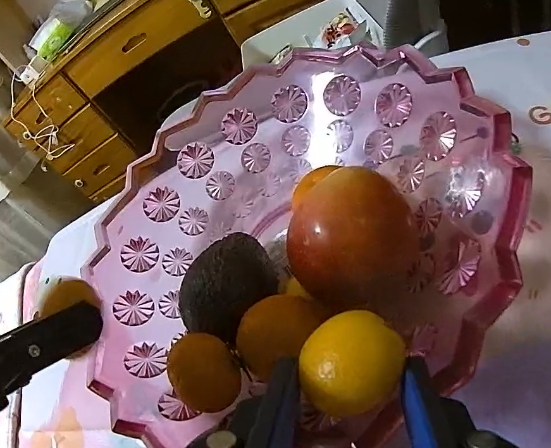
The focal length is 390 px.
How far does the camera sit from the mandarin at [351, 362] (centimetres)? Just the number.
Answer:
10.1
What is the distance between the mandarin at [351, 362] and the bowl at [221, 134], measured point to point (centimetres)? Just the number.
Answer:
23.4
Determine whether the point at [76, 231] or the bowl at [221, 134] is closer to the camera.
Answer:
bowl at [221, 134]
From the camera, how far is the point at [502, 101] (centimetres)? Just the number.
Answer:
24.7
Camera distance of the point at [344, 307] (centimetres)? Just the number.
Answer:
17.4
